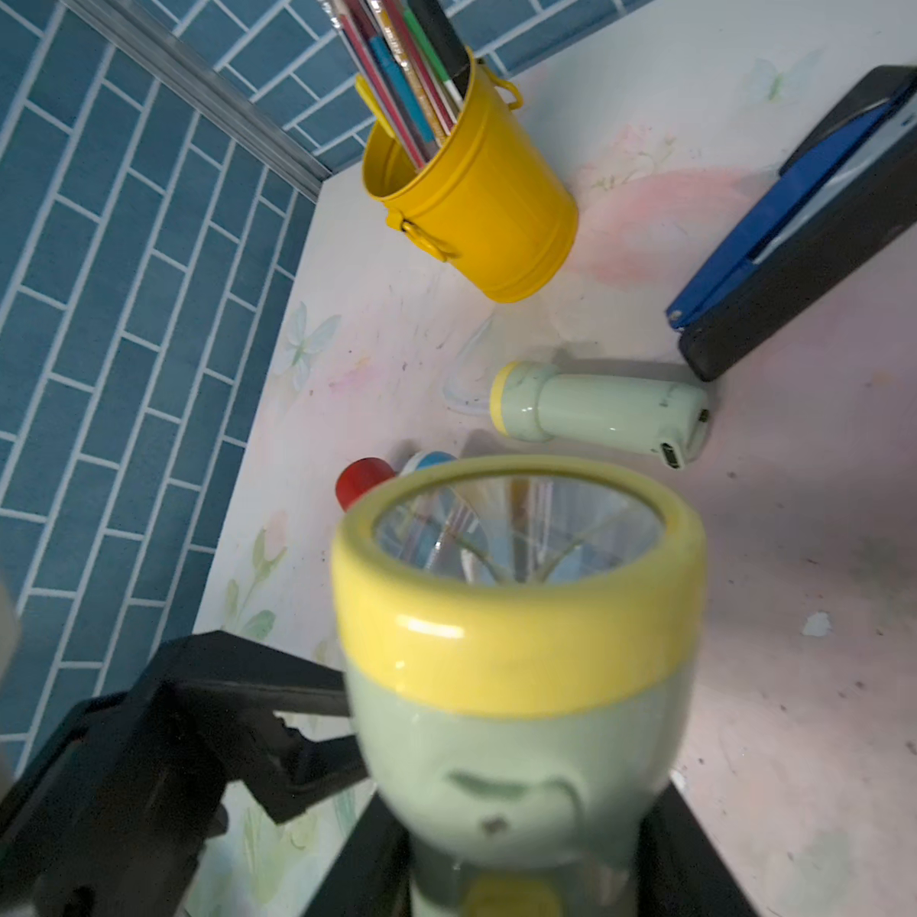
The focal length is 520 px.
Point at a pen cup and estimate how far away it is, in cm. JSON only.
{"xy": [483, 208], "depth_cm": 31.3}
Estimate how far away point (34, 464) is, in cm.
49.4
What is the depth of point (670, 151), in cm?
34.1
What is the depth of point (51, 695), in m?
0.51
